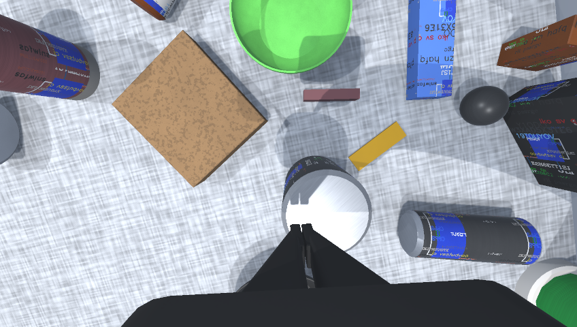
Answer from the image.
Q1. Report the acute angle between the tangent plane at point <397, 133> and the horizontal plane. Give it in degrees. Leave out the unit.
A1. 0

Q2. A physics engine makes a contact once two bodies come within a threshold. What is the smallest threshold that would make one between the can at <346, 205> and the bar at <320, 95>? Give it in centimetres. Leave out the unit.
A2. 6.4

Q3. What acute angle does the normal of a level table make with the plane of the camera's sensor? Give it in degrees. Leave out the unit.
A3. 82

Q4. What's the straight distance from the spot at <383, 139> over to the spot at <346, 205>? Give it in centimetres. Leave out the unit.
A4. 13.4

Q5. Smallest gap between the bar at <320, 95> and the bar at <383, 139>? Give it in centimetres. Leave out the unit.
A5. 4.9

